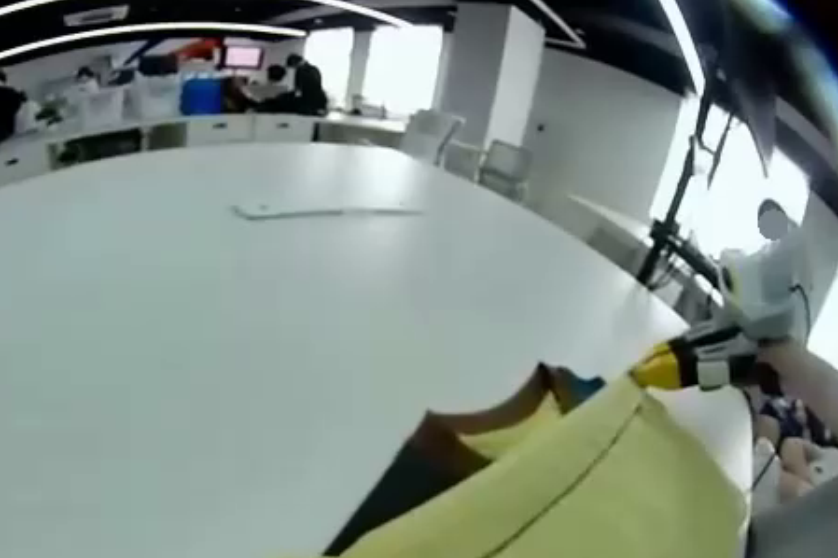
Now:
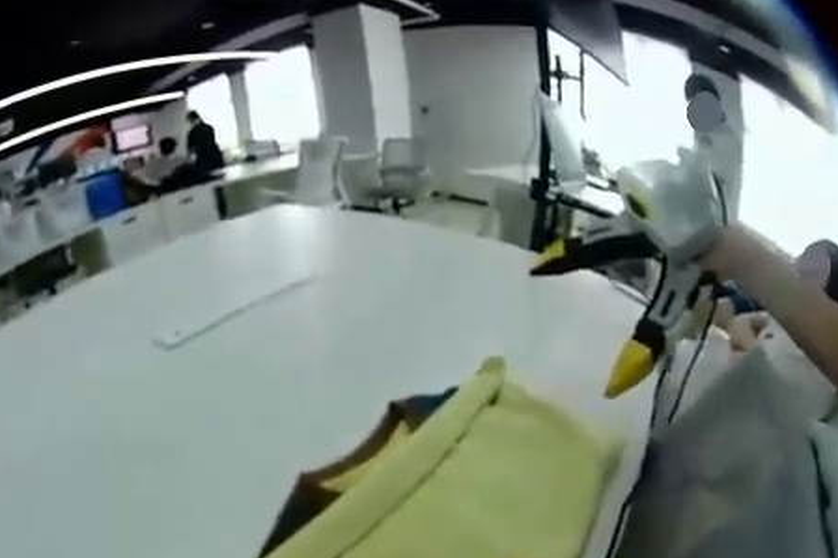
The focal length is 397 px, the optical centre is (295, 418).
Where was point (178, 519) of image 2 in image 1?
[215, 420]
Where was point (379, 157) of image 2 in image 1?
[484, 155]
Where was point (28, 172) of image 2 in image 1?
[127, 63]
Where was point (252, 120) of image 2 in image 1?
[366, 79]
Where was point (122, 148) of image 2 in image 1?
[229, 64]
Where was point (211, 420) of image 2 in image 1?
[296, 303]
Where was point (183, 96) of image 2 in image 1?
[305, 36]
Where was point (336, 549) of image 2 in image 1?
[483, 546]
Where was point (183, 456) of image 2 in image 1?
[245, 333]
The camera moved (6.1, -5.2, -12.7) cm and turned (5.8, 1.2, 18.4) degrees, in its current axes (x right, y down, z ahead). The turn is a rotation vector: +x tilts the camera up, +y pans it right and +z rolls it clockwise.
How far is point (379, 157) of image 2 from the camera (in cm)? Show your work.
Same point in image 1: (484, 155)
Lens distortion: too large to triangulate
Depth ≈ 319.8 cm
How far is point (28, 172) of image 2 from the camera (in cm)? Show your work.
Same point in image 1: (127, 63)
Lens distortion: too large to triangulate
Depth ≈ 436.5 cm
